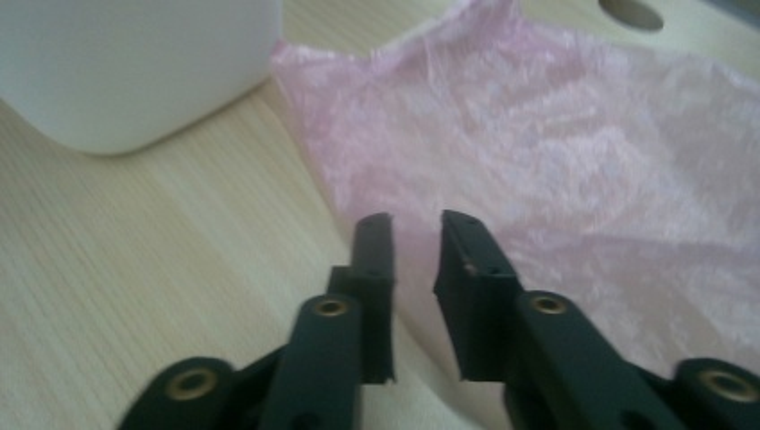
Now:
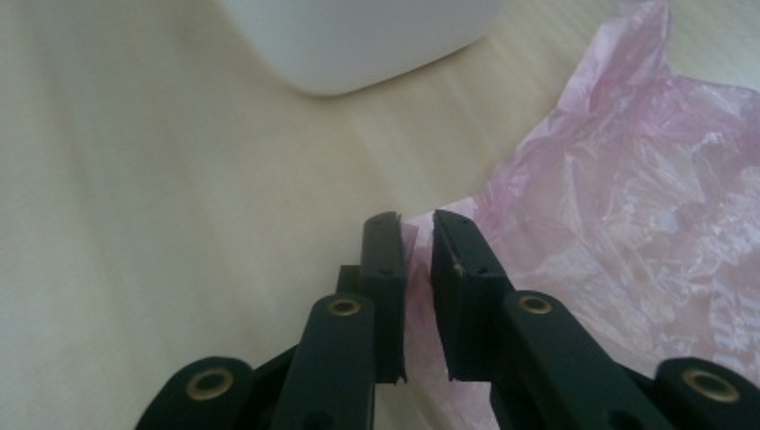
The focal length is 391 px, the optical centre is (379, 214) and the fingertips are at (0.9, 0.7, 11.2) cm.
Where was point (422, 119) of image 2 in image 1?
[221, 153]
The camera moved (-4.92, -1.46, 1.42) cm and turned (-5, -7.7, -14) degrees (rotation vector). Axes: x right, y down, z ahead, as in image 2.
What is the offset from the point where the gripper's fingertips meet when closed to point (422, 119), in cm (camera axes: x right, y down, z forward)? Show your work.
Same point in image 1: (221, 153)
Lens distortion: small
With the camera's turn undone = (221, 153) rotated by (5, 7.7, 14) degrees = (299, 91)
Parallax in x = 299 - 422 = -123 px
Pixels from centre = 299 - 379 = -80 px
Depth = (focal length * move right - pixels from centre * move ahead) / parallax = (391 * (-4.92) - (-80) * 1.42) / (-123) = (-1923.72 - (-113.6)) / (-123) = -1810.12 / (-123) = 14.7 cm
Right of the camera = (x - centre x) * depth / focal length = (422 - 379) * 14.7 / 391 = 1.6 cm
Down from the camera = (y - centre y) * depth / focal length = (119 - 214) * 14.7 / 391 = -3.6 cm
Offset = (right, down, depth) - fingertips = (1.6, -3.6, 14.7) - (0.9, 0.7, 11.2) = (0.7, -4.3, 3.5) cm
Between the fingers? no
